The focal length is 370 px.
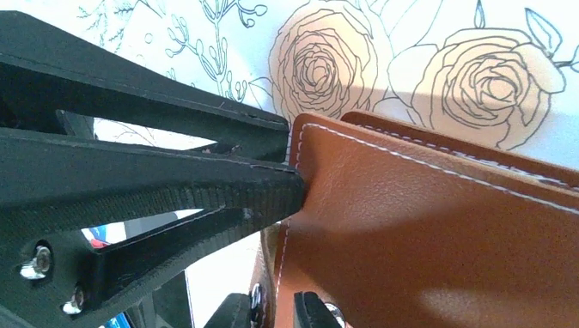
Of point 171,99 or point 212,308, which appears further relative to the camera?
point 212,308

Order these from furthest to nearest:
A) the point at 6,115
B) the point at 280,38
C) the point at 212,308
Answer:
the point at 212,308 → the point at 280,38 → the point at 6,115

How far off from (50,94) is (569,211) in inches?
4.23

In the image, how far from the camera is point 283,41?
0.11 m

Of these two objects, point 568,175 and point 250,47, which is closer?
point 568,175

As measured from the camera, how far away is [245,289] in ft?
0.48

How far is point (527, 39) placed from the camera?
0.242 ft

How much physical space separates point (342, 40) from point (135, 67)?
5.4cm

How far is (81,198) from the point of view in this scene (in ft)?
0.21

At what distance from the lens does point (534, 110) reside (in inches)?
2.96

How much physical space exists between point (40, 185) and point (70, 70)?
34mm

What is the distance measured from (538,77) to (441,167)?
0.03 m

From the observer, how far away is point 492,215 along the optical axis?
6.8 centimetres

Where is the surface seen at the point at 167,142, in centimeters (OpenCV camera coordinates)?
(-5.4, -1.0, 16.2)

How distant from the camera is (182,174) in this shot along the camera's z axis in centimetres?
7.7

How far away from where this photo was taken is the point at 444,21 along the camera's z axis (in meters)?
0.08

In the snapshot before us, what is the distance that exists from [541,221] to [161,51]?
14.0cm

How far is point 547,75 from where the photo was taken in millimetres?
73

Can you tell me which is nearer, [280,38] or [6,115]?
[6,115]

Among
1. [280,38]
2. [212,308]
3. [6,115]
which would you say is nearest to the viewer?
[6,115]

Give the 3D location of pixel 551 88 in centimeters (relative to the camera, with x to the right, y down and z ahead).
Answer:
(5.0, -1.4, 7.3)

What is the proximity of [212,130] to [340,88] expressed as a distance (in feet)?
0.12

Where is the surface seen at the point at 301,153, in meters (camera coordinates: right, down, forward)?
(0.003, -0.003, 0.098)
